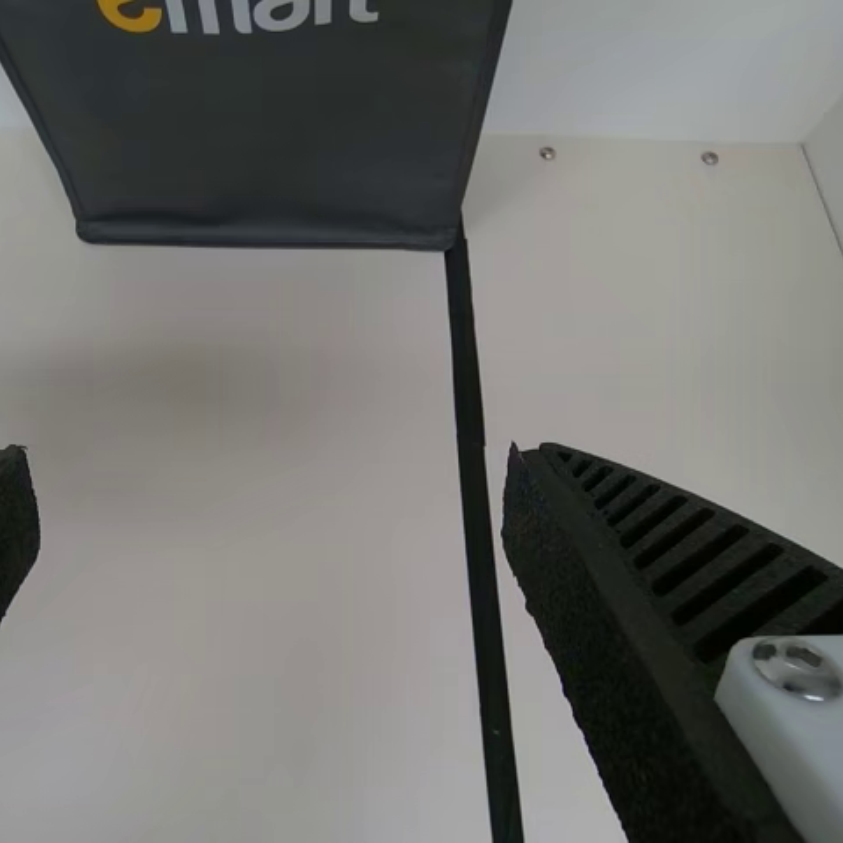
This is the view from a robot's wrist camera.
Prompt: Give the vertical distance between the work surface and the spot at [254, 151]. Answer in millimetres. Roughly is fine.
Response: 85 mm

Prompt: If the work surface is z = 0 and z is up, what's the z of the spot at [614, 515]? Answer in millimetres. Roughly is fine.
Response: 343 mm

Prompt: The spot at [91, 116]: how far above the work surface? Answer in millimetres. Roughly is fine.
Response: 114 mm

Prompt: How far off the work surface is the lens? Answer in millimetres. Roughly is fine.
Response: 434 mm

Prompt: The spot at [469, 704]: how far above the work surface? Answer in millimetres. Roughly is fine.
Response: 0 mm

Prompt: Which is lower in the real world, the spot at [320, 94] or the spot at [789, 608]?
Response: The spot at [320, 94]

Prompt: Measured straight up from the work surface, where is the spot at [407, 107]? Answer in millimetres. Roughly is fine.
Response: 121 mm

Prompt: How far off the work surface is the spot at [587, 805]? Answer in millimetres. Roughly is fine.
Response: 0 mm

